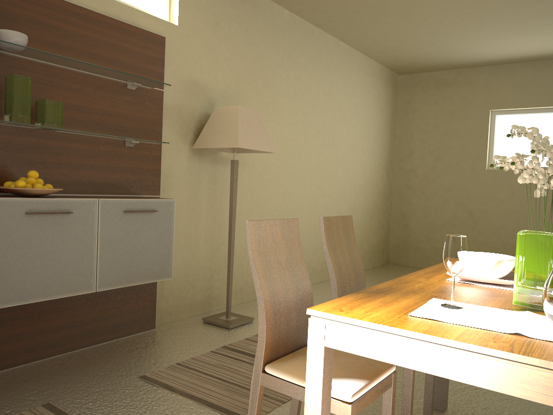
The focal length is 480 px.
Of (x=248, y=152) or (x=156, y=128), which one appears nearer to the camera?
(x=156, y=128)

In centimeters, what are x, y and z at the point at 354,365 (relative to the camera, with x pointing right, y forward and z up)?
(30, 183, -60)

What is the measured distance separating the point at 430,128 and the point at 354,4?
308cm

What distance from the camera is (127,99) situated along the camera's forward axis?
11.2 ft

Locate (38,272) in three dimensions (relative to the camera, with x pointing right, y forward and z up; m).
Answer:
(-1.30, 2.60, -0.35)

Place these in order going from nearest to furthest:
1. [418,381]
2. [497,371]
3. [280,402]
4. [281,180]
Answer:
[497,371] < [280,402] < [418,381] < [281,180]

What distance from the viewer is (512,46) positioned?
230 inches

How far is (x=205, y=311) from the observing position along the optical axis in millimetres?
4257

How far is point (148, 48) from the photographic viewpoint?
353 cm

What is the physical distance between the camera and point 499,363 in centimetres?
114

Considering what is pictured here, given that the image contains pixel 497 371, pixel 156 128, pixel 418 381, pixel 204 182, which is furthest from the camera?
pixel 204 182

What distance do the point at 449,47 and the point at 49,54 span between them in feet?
16.2

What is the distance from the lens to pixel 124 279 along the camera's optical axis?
121 inches

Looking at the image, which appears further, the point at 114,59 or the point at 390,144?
the point at 390,144

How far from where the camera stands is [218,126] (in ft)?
12.6

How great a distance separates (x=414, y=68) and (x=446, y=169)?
1.57 m

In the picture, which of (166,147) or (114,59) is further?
(166,147)

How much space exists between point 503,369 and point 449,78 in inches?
264

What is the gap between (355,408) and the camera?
5.30 ft

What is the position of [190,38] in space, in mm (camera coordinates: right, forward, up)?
(-704, 3912, 1379)

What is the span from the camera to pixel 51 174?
117 inches

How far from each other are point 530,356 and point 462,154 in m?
6.36

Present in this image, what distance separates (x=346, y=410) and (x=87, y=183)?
7.67 ft
